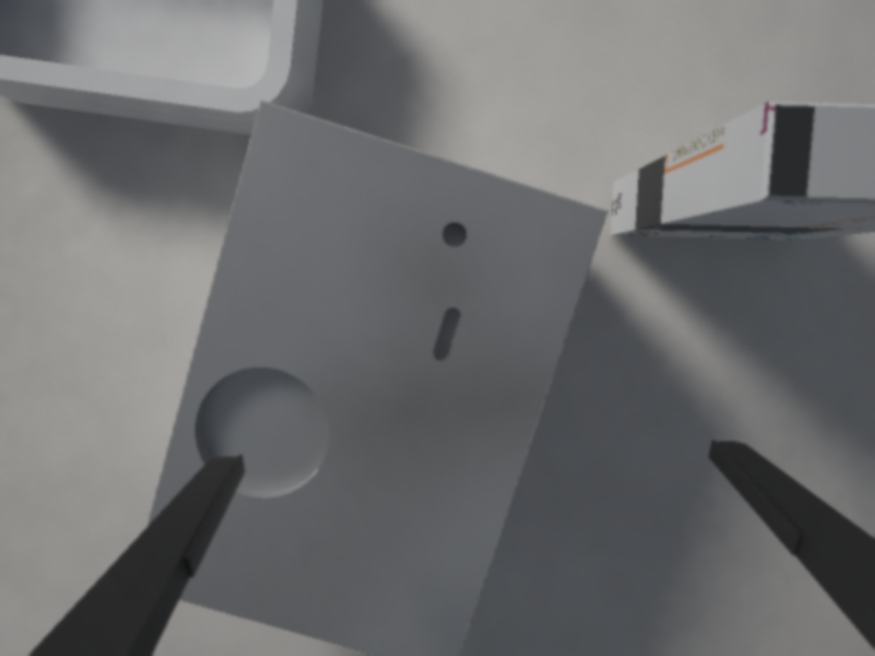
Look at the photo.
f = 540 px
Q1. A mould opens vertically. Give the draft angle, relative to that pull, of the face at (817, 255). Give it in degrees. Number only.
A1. 90

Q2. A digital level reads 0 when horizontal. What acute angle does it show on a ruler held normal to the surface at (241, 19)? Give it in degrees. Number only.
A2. 90

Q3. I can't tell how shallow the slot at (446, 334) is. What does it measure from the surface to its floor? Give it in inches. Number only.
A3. 0.2

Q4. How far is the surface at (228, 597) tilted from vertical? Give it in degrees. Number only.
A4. 90

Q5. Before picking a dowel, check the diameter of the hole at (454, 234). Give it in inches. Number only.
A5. 0.2

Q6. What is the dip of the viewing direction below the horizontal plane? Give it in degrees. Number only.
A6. 84

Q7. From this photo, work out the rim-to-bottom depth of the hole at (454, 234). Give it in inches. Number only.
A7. 0.3

